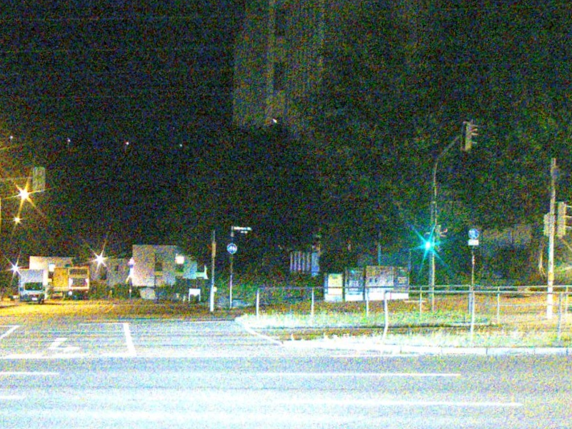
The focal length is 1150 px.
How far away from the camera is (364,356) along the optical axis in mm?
19953

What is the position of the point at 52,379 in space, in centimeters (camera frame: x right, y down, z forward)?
(-329, 222, 1602)

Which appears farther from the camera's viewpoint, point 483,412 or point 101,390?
point 101,390

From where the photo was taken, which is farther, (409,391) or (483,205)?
(483,205)

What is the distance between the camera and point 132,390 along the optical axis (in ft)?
48.6

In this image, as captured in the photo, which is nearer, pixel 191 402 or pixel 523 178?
pixel 191 402

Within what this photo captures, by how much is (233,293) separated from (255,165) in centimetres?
641

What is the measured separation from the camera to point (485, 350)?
2033 cm

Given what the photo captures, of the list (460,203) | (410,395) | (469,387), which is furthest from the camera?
(460,203)

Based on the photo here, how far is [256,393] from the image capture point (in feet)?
48.0

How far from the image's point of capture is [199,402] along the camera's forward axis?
13547 millimetres

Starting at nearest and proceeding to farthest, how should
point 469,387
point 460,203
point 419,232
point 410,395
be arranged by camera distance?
point 410,395
point 469,387
point 419,232
point 460,203

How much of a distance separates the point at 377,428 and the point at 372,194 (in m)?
37.6

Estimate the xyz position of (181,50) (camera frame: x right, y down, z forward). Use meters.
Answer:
(-2.56, -3.79, 28.03)

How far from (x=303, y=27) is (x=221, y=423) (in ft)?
188

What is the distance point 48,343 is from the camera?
24.5 meters

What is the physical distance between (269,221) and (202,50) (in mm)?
27304

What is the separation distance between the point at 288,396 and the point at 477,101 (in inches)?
1564

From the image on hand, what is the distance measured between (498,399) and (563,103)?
40053mm

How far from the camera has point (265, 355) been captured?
65.6 feet

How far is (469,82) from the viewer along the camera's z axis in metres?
51.8

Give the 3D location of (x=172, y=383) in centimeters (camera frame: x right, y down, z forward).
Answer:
(-155, 221, 1568)

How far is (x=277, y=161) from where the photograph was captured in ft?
182
